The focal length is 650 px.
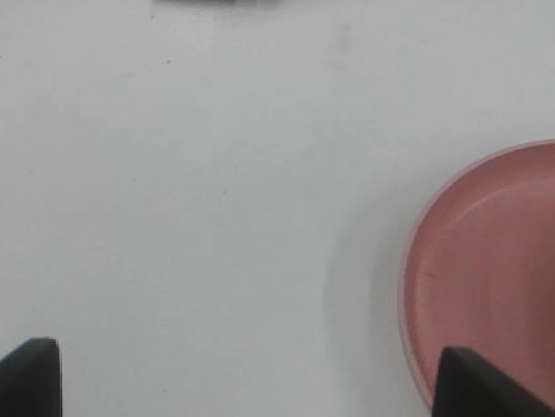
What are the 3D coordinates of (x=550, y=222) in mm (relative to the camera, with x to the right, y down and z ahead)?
(152, 8, 369)

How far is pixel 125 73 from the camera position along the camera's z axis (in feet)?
1.454

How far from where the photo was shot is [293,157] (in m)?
0.406

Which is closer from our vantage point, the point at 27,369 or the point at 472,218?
the point at 27,369

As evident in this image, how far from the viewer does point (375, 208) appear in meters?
0.386

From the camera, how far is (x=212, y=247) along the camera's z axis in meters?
0.377

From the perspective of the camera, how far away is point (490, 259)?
360 mm

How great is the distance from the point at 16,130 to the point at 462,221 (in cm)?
28.6

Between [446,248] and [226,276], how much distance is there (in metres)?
0.124

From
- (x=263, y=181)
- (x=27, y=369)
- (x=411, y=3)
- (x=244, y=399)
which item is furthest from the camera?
(x=411, y=3)

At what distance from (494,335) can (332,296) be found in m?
0.085

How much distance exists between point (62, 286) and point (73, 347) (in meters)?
0.038

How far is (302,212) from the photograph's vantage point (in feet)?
1.269

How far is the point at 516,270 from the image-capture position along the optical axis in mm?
357

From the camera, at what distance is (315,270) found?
36.8 centimetres

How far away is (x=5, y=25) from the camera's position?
469mm

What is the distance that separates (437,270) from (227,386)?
12.9cm

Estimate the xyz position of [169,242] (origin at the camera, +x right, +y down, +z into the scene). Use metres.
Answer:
(-0.064, 0.020, 0.380)

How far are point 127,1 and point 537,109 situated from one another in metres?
0.293

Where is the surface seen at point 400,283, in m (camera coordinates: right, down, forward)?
(0.063, 0.039, 0.335)

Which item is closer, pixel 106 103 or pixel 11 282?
pixel 11 282

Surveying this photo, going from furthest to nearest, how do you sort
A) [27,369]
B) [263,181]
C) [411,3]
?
[411,3]
[263,181]
[27,369]

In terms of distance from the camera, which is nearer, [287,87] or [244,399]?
[244,399]
